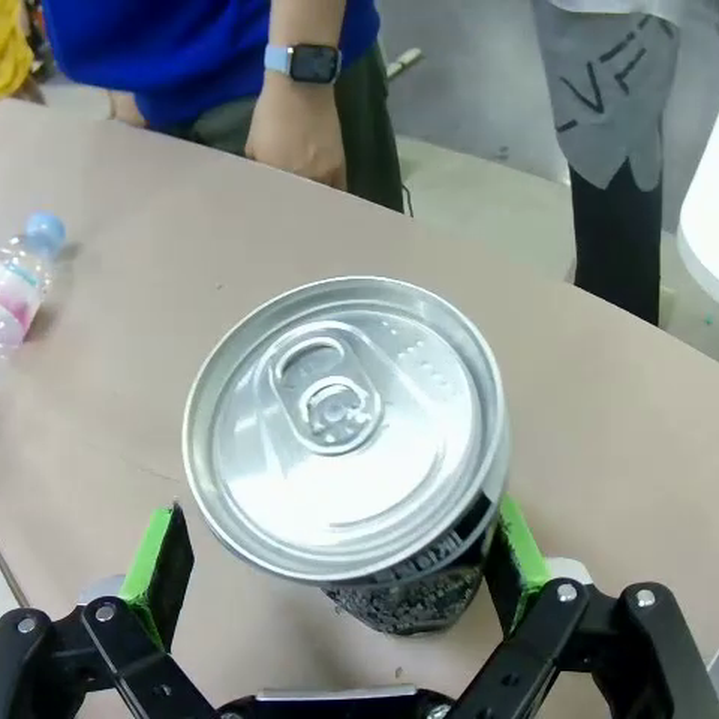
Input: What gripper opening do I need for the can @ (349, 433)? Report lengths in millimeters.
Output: 56 millimeters or so.
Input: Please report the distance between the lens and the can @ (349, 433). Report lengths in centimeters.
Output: Maybe 8.5 centimeters.
